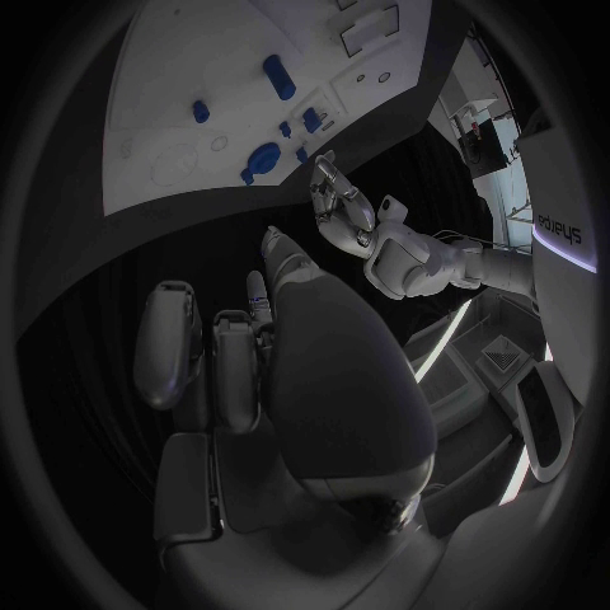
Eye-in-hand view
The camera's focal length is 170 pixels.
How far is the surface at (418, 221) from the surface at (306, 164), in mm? Estimated: 1018 mm.
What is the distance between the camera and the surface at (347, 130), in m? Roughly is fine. It's about 0.31 m away.
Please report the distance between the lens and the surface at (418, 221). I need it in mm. I'd say 984 mm.
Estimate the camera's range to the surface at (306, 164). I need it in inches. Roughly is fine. Approximately 16 in.
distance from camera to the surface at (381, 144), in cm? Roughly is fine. The camera is 47 cm from the surface at (381, 144).
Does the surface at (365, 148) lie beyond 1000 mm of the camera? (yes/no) no
